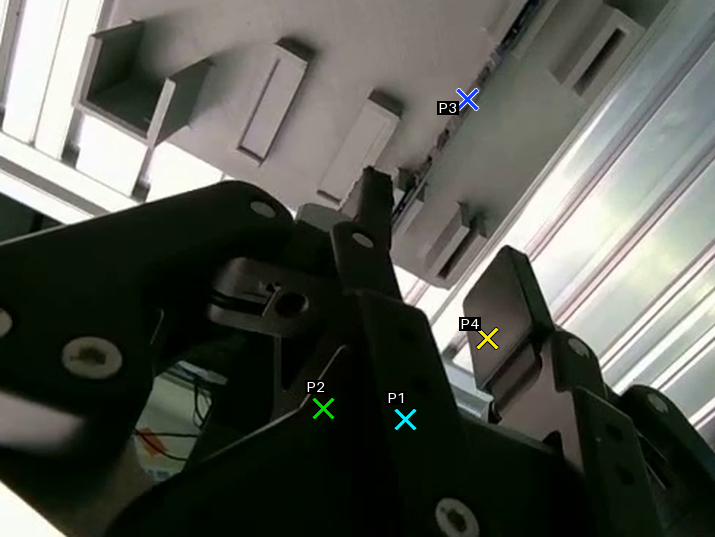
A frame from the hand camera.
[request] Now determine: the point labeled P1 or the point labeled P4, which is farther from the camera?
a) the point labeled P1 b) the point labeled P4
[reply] b
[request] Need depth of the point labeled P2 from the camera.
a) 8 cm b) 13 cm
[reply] a
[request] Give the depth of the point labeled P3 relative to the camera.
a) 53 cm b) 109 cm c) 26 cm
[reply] c
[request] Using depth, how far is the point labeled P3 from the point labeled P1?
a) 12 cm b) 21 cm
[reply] b
